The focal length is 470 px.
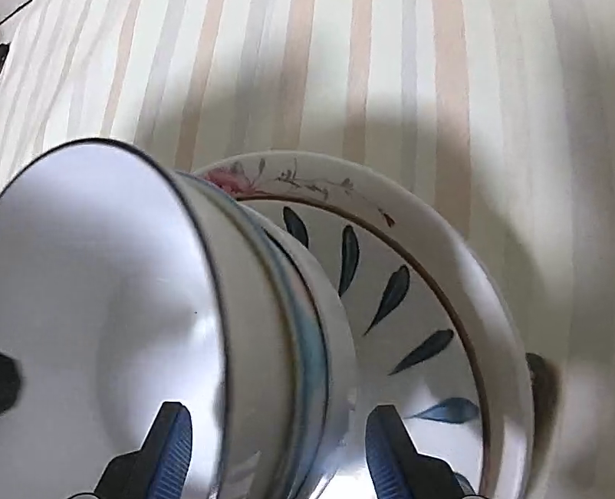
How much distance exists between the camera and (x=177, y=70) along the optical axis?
0.275 m

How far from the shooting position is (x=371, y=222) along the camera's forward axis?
0.158m

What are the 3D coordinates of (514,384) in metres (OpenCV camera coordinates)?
(0.062, 0.038, 0.127)

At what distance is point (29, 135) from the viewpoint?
0.346 m

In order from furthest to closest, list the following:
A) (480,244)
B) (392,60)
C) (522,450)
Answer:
(392,60) → (480,244) → (522,450)

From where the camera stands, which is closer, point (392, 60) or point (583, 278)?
point (583, 278)

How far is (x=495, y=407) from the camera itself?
0.128 meters

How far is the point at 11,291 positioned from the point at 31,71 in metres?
0.352

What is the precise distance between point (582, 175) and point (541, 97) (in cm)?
3.8

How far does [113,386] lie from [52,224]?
0.201 ft

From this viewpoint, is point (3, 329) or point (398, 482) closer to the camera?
point (398, 482)

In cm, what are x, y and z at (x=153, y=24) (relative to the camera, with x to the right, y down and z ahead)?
(-10.5, -16.2, 29.8)

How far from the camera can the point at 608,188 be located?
0.160m

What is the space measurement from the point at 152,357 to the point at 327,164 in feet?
0.301

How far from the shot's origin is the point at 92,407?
14.4 cm

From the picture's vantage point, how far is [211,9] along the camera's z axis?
0.901 ft

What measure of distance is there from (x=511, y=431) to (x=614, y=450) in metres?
0.060

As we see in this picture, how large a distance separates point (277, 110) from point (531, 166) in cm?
12.5

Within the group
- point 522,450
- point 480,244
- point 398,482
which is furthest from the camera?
point 480,244

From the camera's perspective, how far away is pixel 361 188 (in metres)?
0.162

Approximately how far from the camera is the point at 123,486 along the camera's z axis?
0.079 meters

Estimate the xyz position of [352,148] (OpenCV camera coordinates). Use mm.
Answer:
(20, -46, 212)

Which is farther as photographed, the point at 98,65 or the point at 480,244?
the point at 98,65
